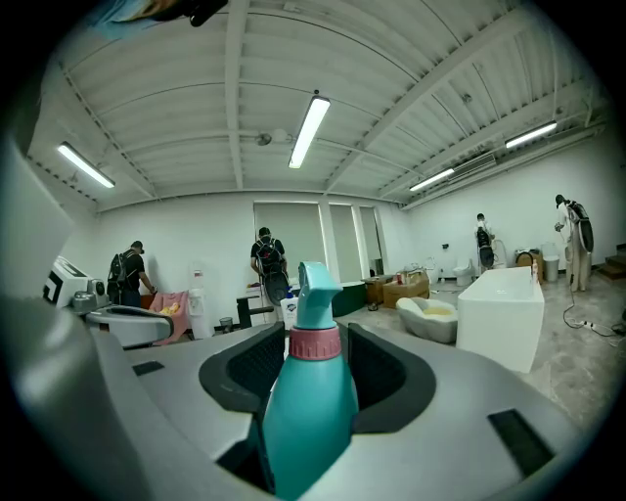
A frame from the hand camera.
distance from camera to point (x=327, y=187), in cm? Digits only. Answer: 331.8
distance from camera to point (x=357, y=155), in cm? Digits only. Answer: 222.2
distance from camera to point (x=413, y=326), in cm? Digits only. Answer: 145.6
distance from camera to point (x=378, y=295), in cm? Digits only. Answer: 285.7
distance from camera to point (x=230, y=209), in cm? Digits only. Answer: 271.9
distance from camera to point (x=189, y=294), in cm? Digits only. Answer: 194.0
